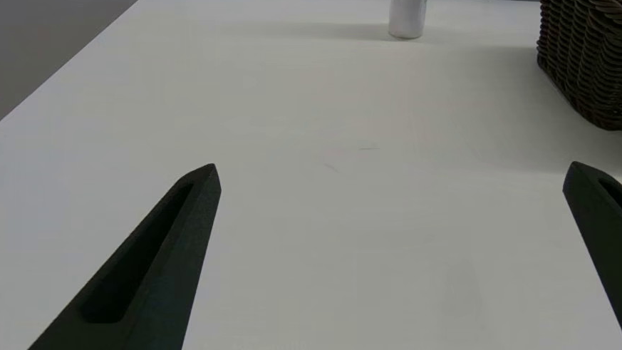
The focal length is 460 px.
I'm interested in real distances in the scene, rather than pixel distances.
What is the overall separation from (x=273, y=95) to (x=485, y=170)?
18.5 centimetres

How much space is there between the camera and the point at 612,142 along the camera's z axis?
1.071 ft

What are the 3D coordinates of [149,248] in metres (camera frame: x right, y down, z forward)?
(-0.031, 0.015, 0.094)

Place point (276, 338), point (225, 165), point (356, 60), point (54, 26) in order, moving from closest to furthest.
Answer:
point (276, 338) < point (225, 165) < point (356, 60) < point (54, 26)

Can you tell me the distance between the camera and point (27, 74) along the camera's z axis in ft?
2.340

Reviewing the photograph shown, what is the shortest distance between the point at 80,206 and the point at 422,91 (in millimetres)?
272

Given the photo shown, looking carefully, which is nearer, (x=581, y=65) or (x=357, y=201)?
(x=357, y=201)

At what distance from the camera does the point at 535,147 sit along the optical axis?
1.066ft

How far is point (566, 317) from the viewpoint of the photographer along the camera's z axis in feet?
0.695

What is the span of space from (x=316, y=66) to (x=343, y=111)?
8.4 cm

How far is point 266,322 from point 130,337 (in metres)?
0.157

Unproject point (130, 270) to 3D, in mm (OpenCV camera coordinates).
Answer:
(-33, 18, 88)

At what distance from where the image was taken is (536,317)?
214mm

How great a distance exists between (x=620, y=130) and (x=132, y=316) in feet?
1.255

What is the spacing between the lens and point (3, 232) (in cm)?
28.0

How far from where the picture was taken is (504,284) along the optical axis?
0.757ft

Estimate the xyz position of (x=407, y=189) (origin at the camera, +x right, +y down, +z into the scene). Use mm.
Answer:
(63, 9, 294)

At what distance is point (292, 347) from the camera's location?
210 millimetres

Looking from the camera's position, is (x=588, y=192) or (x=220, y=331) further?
(x=220, y=331)

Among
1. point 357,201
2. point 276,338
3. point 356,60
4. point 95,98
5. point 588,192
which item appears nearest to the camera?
point 588,192

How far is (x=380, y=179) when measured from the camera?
0.995 ft

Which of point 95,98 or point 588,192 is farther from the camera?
point 95,98

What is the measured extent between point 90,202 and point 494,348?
247 millimetres
